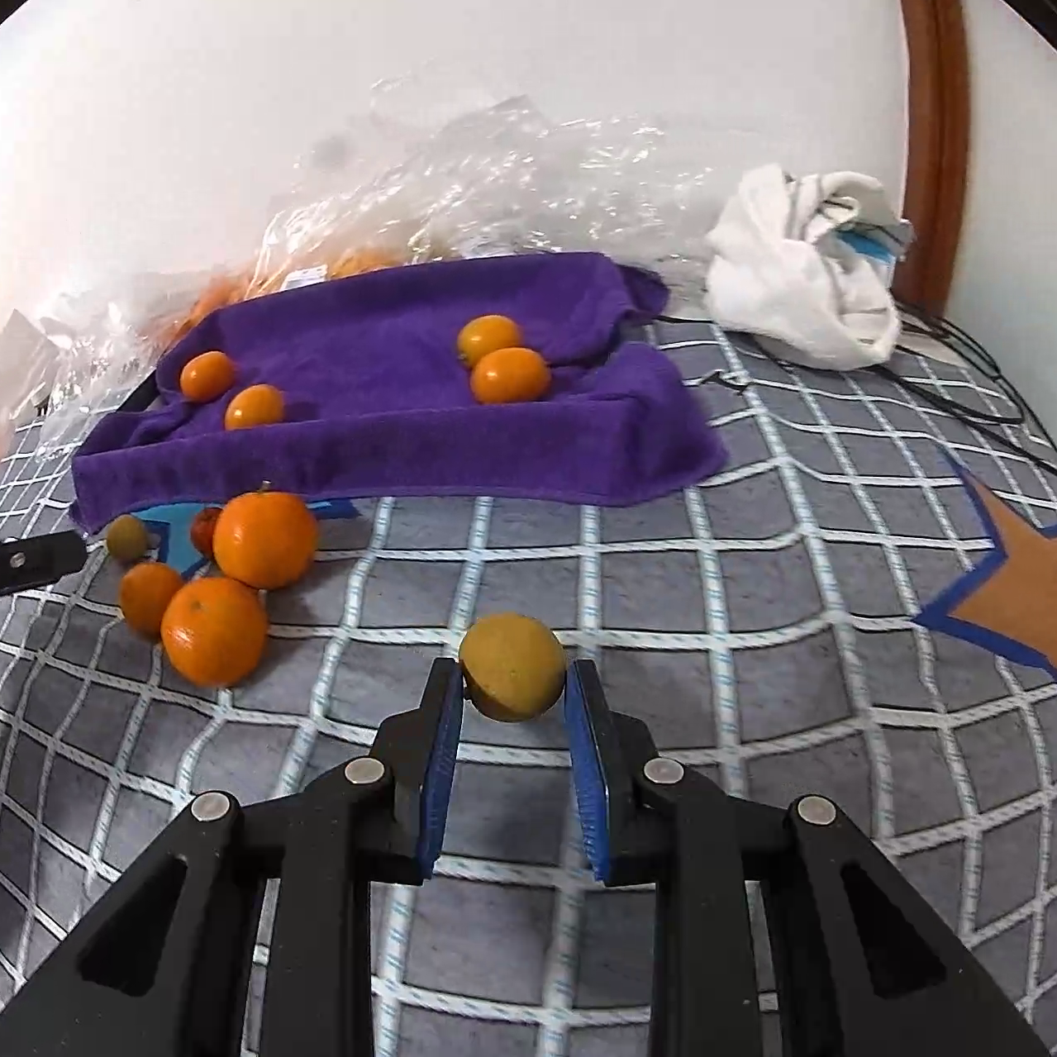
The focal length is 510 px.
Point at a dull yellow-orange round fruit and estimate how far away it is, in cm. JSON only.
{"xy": [511, 678], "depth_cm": 10.9}
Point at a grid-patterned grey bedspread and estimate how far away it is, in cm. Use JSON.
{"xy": [792, 562], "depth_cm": 16.2}
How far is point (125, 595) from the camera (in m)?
0.166
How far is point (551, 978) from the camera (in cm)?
9.0
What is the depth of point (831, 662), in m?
0.132
